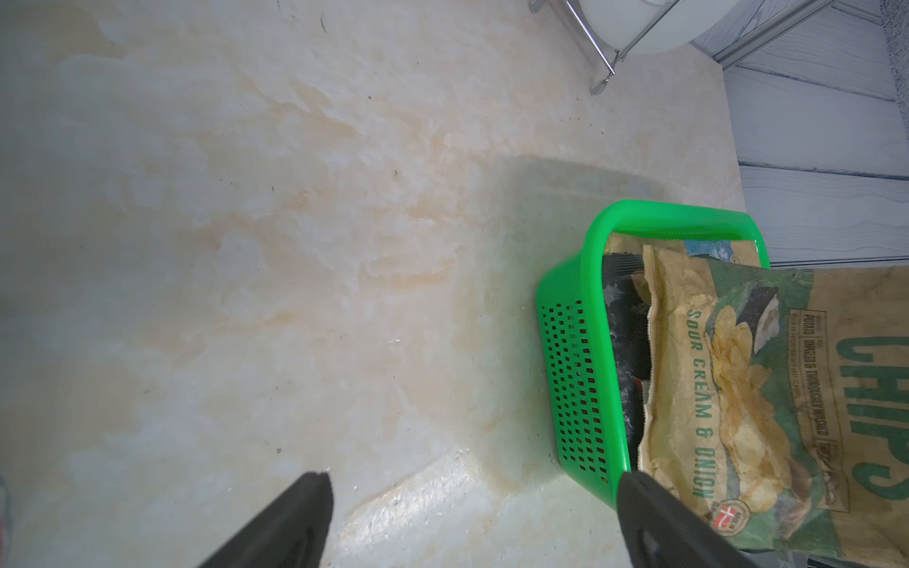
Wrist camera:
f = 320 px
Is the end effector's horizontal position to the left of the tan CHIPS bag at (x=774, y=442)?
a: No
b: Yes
b: Yes
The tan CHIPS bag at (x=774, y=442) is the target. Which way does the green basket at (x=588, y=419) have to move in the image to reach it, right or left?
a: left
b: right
b: right
